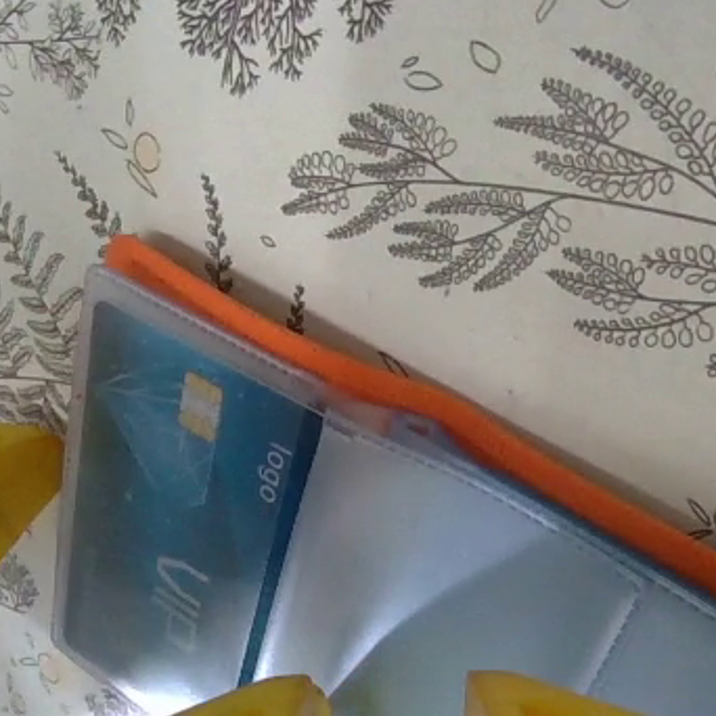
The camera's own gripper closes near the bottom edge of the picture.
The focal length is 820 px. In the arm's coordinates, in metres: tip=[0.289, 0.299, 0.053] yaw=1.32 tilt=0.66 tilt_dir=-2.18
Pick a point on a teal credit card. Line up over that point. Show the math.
Teal credit card: pixel (195, 453)
Spot straight below the gripper: (513, 611)
Gap right in the image ≈ -0.060 m
Gap up in the image ≈ 0.016 m
Image right, in the arm's axes = (cos(yaw), sin(yaw)) = (cos(1.32), sin(1.32)) = (0.248, 0.969)
Image up, in the arm's axes = (-sin(yaw), cos(yaw)) = (-0.969, 0.248)
Move = gap right × image right + gap up × image up = -0.060 × (0.248, 0.969) + 0.016 × (-0.969, 0.248) = (-0.030, -0.054) m
Goal = tip + move = (0.289, 0.299) + (-0.030, -0.054) = (0.259, 0.245) m
Length of the move = √((-0.030)² + (-0.054)²) = 0.062 m
Lined up before the move (within 0.02 m)? 0.062 ≥ 0.02, so no
